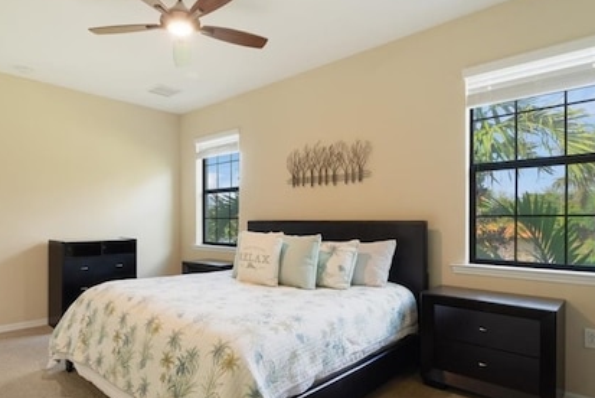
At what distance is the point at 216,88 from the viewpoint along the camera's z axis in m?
4.64

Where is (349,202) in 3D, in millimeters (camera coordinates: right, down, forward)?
(466, 47, 3841)

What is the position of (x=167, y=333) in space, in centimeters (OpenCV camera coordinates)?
(-69, 71, 195)

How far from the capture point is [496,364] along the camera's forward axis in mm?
2580

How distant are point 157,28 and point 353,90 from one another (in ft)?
6.40

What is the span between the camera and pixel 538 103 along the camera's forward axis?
3.08 m

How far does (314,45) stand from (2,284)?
154 inches

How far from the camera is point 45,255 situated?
4.06 m

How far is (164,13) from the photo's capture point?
2401mm

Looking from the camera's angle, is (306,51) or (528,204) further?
(306,51)

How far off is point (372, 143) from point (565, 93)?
4.47 feet

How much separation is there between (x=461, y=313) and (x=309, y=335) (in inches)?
48.4

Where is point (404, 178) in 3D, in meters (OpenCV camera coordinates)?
(0.87, -0.16, 3.50)

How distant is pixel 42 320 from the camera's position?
13.1ft

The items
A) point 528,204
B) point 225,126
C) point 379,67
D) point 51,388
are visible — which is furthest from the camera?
point 225,126

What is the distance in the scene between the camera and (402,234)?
11.0 feet

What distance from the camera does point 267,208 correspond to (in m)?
4.51

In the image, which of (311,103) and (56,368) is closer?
(56,368)

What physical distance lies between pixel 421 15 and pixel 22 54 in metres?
3.45

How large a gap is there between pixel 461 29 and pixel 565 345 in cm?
236

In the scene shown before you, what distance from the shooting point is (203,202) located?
5419 millimetres

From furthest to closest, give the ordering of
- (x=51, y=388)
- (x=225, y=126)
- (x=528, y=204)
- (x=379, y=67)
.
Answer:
1. (x=225, y=126)
2. (x=379, y=67)
3. (x=528, y=204)
4. (x=51, y=388)

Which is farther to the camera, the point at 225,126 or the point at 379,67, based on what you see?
the point at 225,126
